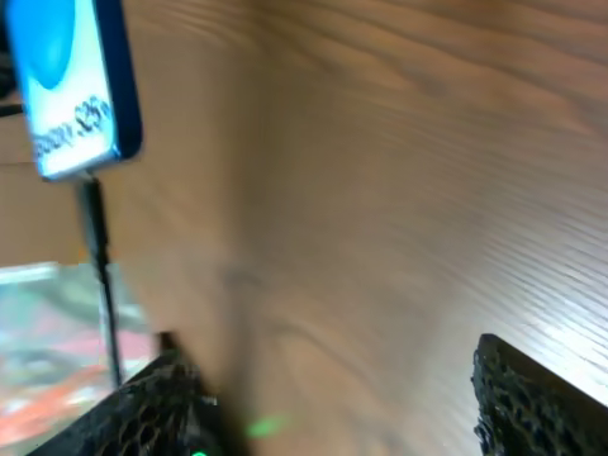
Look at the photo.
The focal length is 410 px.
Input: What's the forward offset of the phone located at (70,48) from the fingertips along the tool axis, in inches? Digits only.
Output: 2
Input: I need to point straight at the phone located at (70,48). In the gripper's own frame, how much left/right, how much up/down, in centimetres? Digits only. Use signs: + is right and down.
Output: (-7, -7)
